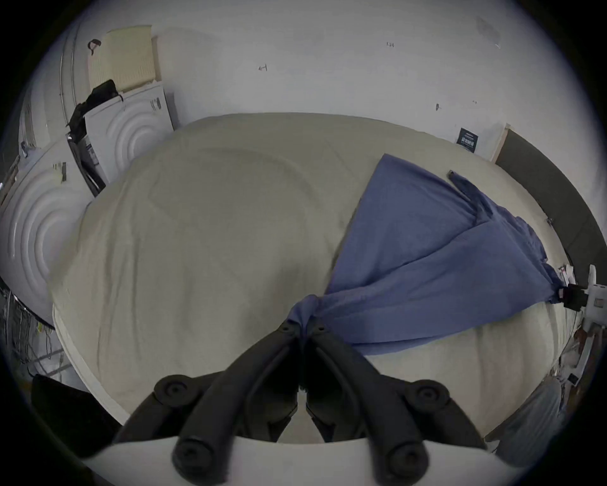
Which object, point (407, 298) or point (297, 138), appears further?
point (297, 138)

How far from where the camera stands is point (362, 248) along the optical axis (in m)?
0.196

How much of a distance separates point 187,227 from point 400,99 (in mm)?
1102

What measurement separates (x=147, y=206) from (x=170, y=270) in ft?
0.628

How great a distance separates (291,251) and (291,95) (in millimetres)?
954

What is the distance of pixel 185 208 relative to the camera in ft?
0.817

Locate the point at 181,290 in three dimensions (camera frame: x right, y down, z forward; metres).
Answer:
(-0.138, 0.054, 0.169)

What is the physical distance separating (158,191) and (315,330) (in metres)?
0.403

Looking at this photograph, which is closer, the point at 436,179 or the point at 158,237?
the point at 158,237

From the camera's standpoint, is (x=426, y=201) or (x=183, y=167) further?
(x=183, y=167)

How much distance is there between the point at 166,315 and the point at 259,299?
11.2 centimetres

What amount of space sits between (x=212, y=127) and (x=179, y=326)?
2.579 ft

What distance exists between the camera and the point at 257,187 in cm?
27.6

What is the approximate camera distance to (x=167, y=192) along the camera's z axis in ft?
0.925

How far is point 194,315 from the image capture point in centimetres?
15.4

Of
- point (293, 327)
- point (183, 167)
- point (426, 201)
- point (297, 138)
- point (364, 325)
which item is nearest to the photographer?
point (293, 327)

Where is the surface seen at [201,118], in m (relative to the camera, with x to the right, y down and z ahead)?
(-0.628, -0.770, 0.808)

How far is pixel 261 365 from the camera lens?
0.200ft

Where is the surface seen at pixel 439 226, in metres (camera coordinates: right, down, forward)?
(0.208, -0.027, 0.224)

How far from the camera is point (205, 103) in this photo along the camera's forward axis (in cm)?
75.2

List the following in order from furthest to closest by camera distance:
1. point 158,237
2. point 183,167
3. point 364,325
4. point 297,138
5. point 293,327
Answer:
point 297,138 > point 183,167 > point 158,237 > point 364,325 > point 293,327

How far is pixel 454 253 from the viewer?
189 mm

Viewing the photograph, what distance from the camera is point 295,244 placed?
20.7 centimetres
